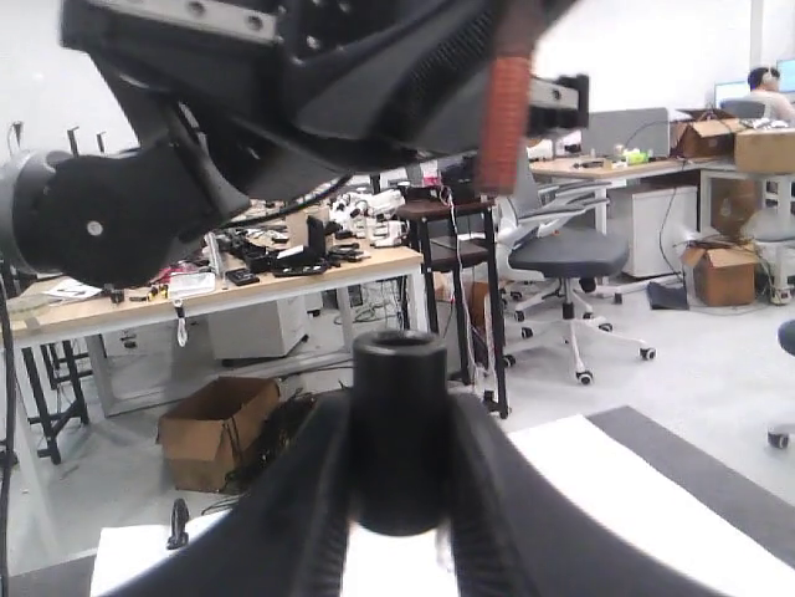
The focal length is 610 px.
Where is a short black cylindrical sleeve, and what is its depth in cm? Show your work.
Position in the image: (399, 368)
Opposite edges: (395, 535), (402, 330)
Apparent size = sqrt((402 - 395)**2 + (535 - 330)**2) = 205 px
Real size ~ 3.5 cm
Distance from the camera = focal length * real size / apparent size = 610 * 3.5 / 205 = 10.4 cm
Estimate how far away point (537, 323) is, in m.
3.087
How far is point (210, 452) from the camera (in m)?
1.932
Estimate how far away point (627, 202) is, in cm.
351.0
